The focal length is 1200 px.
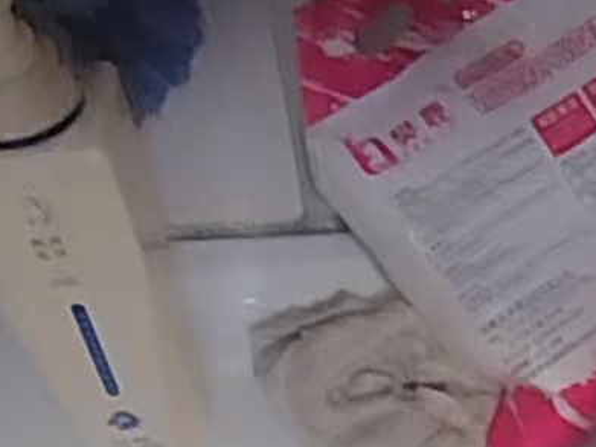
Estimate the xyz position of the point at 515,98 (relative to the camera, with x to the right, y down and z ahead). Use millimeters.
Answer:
(97, -56, 528)

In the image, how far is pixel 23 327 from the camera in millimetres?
456

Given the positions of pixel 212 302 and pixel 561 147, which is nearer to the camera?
pixel 561 147

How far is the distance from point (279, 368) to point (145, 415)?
63 millimetres

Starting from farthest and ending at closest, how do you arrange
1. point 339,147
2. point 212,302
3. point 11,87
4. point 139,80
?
point 212,302 > point 339,147 > point 139,80 > point 11,87

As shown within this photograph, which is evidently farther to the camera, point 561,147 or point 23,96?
point 561,147

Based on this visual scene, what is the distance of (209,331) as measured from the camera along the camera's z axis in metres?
0.570

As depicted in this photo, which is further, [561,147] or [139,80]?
[561,147]

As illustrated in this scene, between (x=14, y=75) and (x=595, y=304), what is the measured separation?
257 mm

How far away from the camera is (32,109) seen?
39.4 centimetres

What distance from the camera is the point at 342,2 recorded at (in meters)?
0.513

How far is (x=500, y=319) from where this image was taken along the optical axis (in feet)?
1.639

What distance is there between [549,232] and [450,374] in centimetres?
7.7

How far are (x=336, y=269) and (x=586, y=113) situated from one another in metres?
0.141

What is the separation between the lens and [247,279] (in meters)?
0.584

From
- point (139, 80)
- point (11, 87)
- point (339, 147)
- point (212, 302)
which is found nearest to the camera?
point (11, 87)

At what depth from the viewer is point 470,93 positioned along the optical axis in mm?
525

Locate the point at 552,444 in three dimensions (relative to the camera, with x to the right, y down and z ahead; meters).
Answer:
(0.109, 0.095, 0.507)

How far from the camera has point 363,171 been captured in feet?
1.679

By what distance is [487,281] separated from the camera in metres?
0.500

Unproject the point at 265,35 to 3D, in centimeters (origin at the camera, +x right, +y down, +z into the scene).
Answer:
(-1.4, -8.2, 53.6)

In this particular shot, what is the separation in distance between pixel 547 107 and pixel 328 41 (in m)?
0.101

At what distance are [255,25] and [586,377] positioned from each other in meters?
0.208
